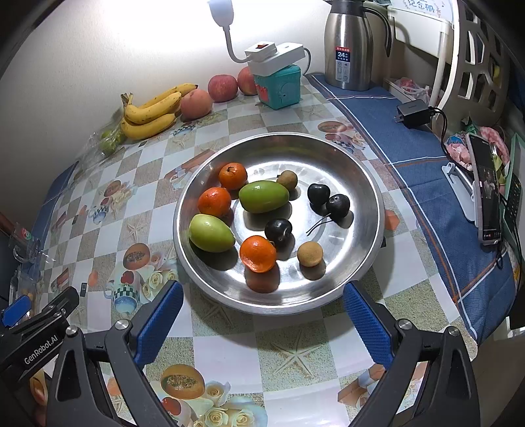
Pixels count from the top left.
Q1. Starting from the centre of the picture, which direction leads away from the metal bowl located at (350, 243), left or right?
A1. Left

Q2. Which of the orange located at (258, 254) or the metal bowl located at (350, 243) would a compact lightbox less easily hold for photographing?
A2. The metal bowl

